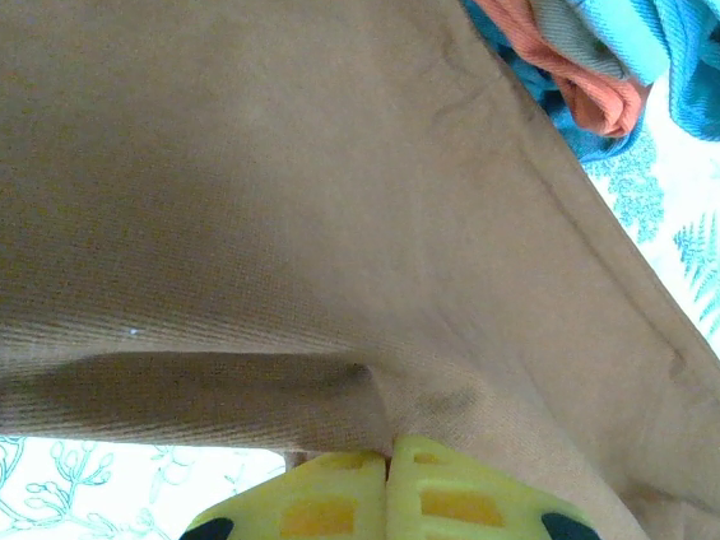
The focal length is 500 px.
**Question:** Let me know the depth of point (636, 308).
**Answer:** 32.4cm

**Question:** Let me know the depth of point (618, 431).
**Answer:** 32.2cm

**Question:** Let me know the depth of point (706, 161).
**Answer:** 38.0cm

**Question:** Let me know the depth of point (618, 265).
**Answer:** 30.5cm

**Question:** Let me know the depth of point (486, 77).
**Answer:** 23.3cm

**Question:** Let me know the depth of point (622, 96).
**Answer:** 18.5cm

